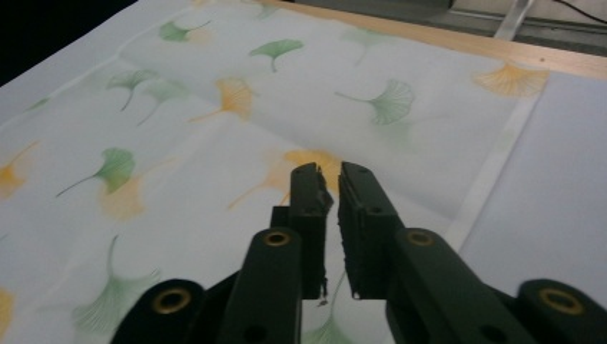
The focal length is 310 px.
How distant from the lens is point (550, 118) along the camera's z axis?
8.58 inches

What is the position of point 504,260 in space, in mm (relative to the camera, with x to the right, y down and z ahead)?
(108, 47, 165)

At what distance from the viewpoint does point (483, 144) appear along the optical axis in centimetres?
21.2

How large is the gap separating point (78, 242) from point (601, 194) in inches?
13.09

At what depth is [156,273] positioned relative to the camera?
7.47 inches

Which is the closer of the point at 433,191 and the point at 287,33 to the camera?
the point at 433,191

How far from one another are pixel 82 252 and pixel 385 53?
288 mm

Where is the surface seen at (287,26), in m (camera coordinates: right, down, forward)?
(-0.017, -0.158, 0.338)

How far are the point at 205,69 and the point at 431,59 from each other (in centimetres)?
21.5

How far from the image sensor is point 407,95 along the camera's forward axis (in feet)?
0.82

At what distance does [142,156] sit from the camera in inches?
9.93

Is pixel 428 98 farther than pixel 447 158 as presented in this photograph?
Yes

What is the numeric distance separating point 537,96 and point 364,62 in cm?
13.7

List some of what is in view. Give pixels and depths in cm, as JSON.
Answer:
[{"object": "cover", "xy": [216, 144], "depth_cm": 24.8}]

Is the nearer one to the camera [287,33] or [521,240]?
[521,240]

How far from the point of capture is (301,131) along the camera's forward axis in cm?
24.2

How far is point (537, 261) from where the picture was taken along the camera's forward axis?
0.16 metres

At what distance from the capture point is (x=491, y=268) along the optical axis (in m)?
0.16
